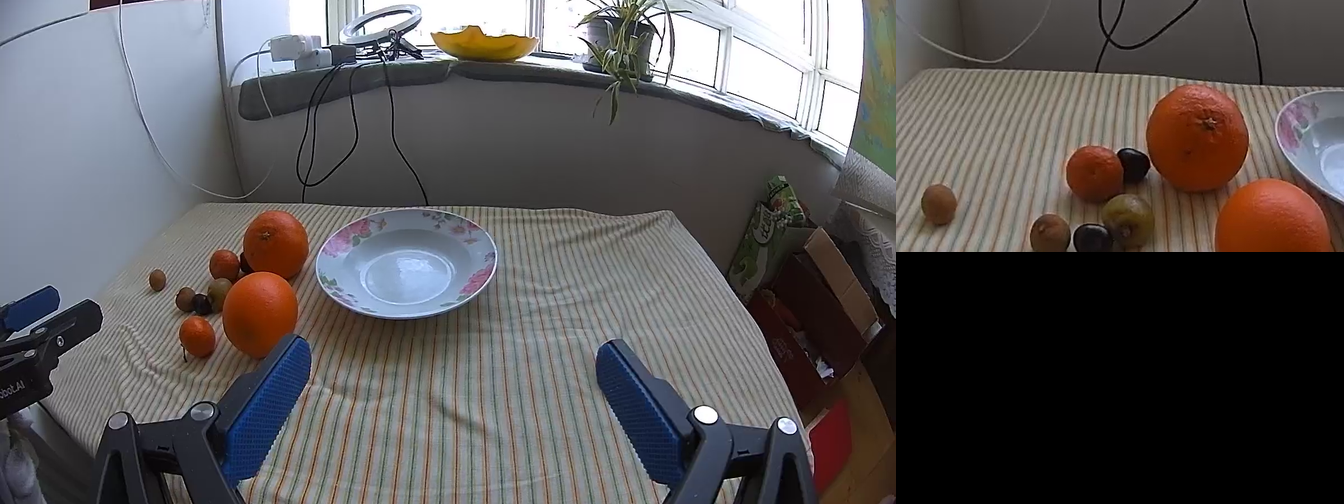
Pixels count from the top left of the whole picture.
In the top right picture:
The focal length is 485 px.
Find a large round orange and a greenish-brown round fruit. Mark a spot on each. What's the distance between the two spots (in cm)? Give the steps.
Large round orange: at (1198, 136), depth ≈ 31.7 cm
Greenish-brown round fruit: at (1130, 219), depth ≈ 29.0 cm
Difference in the image plane ≈ 6.7 cm
Depth difference = 31.7 - 29.0 = 2.7 cm
Total distance = √(difference in the image plane² + depth difference²) = √(6.7² + 2.7²) = 7.2 cm
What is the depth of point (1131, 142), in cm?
39.7
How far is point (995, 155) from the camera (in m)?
0.374
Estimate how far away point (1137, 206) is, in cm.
29.7
